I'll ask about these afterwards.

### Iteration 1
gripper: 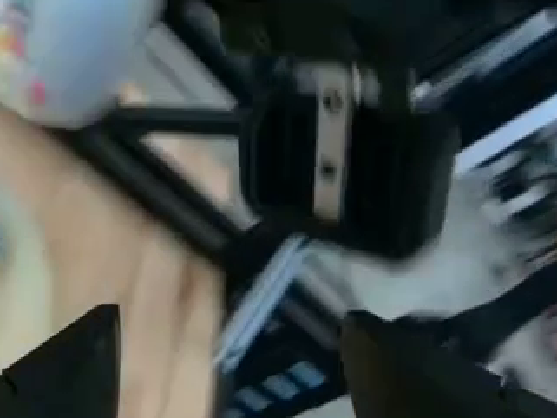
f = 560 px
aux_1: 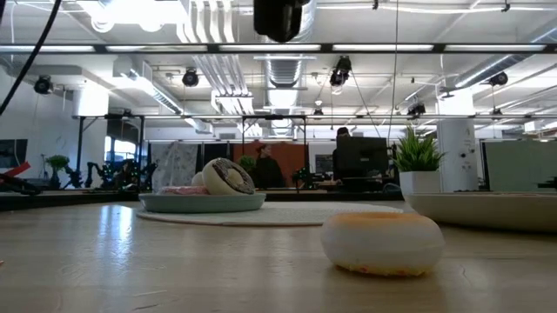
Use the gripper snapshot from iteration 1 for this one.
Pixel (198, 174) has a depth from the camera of 629 mm.
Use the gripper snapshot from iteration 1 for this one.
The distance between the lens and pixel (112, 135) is 510 mm.

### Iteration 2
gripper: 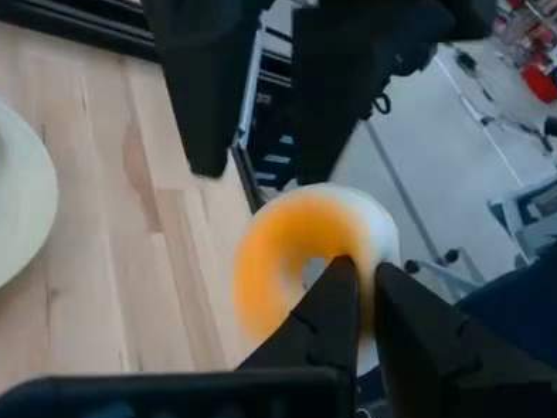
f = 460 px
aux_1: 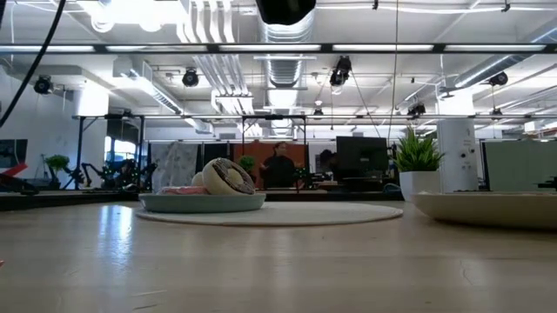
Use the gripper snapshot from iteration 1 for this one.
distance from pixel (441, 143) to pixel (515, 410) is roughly 101 mm
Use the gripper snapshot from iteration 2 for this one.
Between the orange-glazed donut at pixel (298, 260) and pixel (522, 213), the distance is 2088 mm.
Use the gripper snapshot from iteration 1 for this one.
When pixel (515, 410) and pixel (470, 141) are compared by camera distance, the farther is pixel (470, 141).
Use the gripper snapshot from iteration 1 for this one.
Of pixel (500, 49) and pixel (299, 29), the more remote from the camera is pixel (500, 49).
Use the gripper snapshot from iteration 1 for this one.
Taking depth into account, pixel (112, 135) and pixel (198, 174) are 138 mm apart.
